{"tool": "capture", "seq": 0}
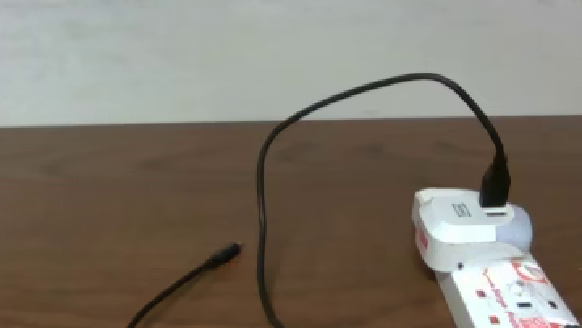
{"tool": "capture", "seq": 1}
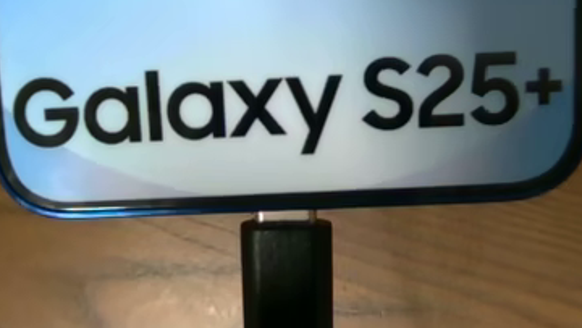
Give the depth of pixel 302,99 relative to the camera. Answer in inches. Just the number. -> 2.5
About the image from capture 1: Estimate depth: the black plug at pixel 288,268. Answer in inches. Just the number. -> 2.7
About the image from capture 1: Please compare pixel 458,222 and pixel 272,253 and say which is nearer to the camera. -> pixel 272,253
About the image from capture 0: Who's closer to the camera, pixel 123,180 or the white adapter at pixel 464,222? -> white adapter at pixel 464,222
